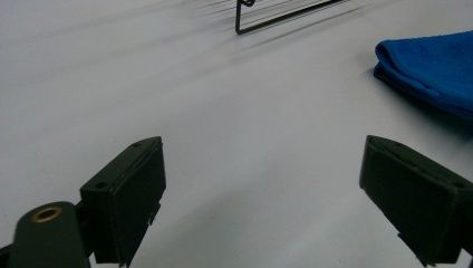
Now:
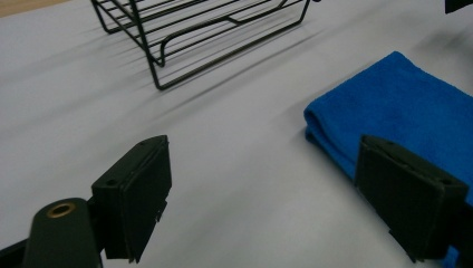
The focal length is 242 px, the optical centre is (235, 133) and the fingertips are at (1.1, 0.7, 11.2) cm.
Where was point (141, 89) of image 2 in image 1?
[221, 33]
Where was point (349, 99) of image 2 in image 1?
[420, 49]
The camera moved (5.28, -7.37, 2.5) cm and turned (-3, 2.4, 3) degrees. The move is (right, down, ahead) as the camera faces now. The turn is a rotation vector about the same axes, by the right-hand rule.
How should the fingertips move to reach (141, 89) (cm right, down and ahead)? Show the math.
Same point in image 1: (221, 33)
Lens distortion: small
Without the rotation = (221, 33) rotated by (3, -2.4, -3) degrees = (205, 19)
Shift in y = 19 − 89 = -70 px
Pixels from centre = 19 − 133 = -114 px
Depth = (focal length × move down − pixels from centre × move ahead) ÷ shift = (242 × (-7.37) − (-114) × 2.5) ÷ (-70) = (-1783.54 − (-285)) ÷ (-70) = -1498.54 ÷ (-70) = 21.4 cm
Right of the camera = (x − centre x) × depth ÷ focal length = (141 − 235) × 21.4 ÷ 242 = -8.3 cm
Down from the camera = (y − centre y) × depth ÷ focal length = (89 − 133) × 21.4 ÷ 242 = -3.9 cm
Offset = (right, down, depth) − fingertips = (-8.3, -3.9, 21.4) − (1.1, 0.7, 11.2) = (-9.4, -4.6, 10.2) cm
Is that point where the fingertips would close? no
